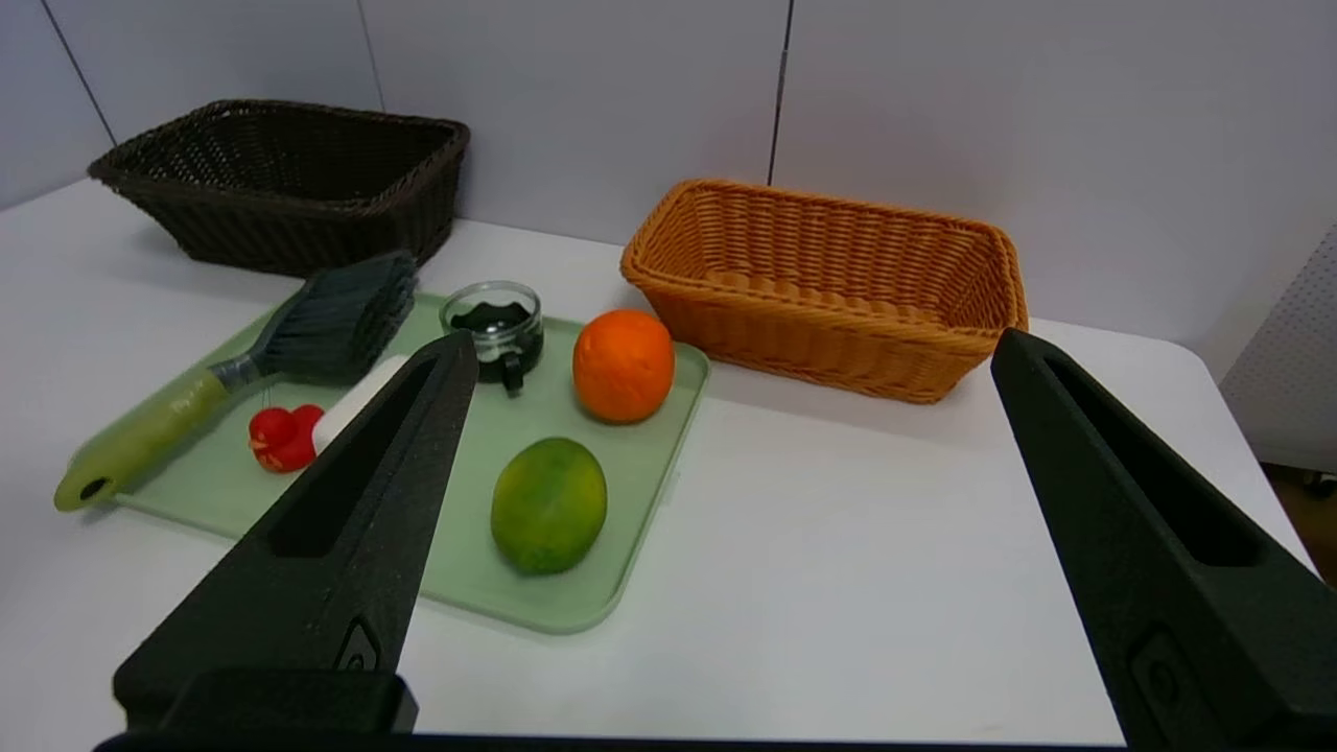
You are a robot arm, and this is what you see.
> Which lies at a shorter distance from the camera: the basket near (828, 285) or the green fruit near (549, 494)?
green fruit
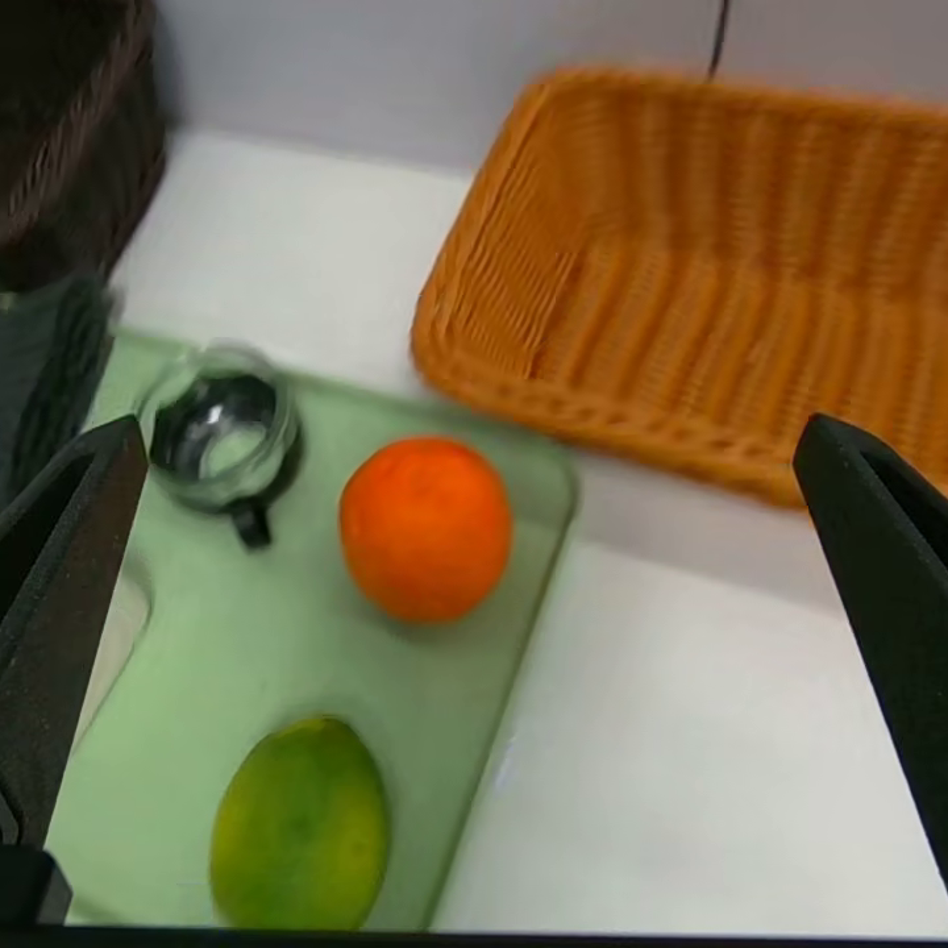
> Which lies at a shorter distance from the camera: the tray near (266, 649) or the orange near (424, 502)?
orange
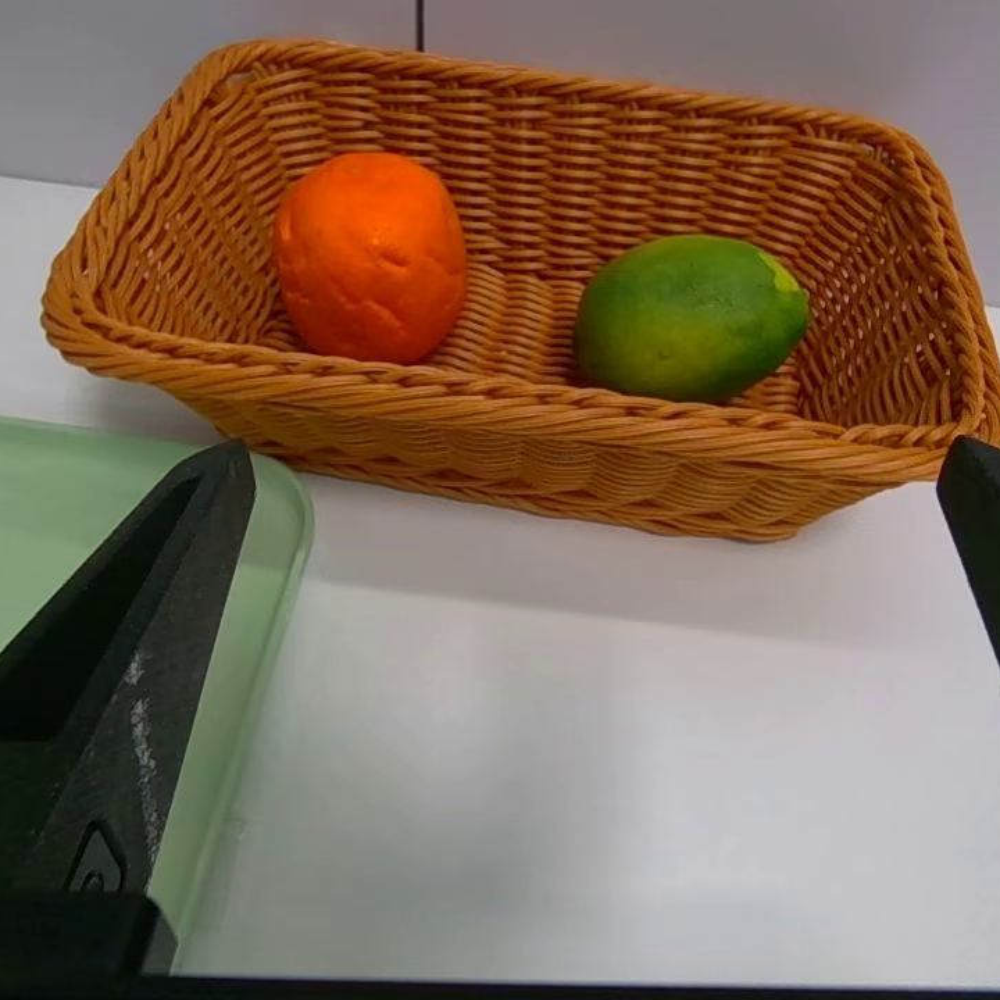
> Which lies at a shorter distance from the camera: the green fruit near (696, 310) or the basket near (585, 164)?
green fruit
